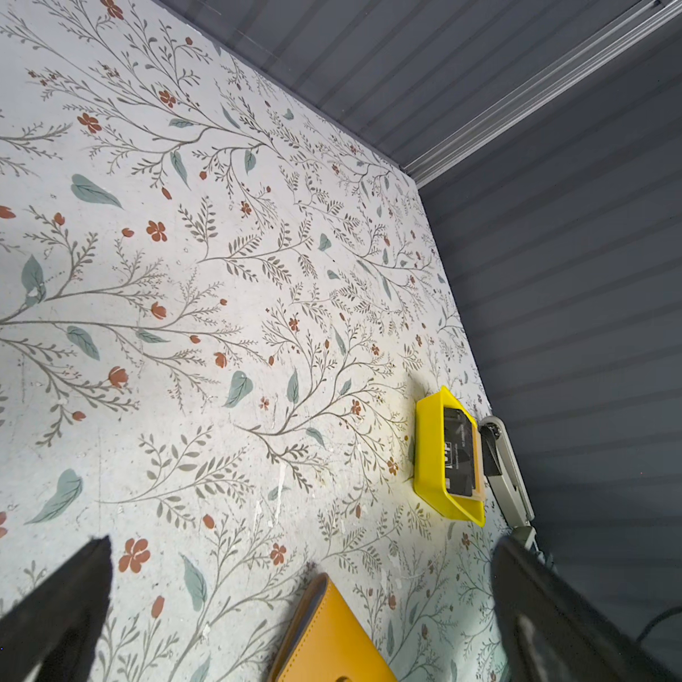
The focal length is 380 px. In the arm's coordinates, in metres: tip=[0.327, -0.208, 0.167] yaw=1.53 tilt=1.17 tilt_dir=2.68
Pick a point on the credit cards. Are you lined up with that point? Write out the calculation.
Credit cards: at (459, 452)
Spot straight below the gripper: (81, 574)
Gap right in the image ~ 0.367 m
Gap up in the image ~ 0.115 m
Image right, in the arm's axes = (cos(yaw), sin(yaw)) = (cos(1.53), sin(1.53)) = (0.041, 0.999)
Image up, in the arm's axes = (-sin(yaw), cos(yaw)) = (-0.999, 0.041)
Move = gap right * image right + gap up * image up = 0.367 * (0.041, 0.999) + 0.115 * (-0.999, 0.041) = (-0.100, 0.371) m
Goal = tip + move = (0.327, -0.208) + (-0.100, 0.371) = (0.227, 0.163) m
Length of the move = sqrt((-0.100)**2 + 0.371**2) = 0.384 m
Lined up (within 0.02 m)? 0.384 >= 0.02, so no
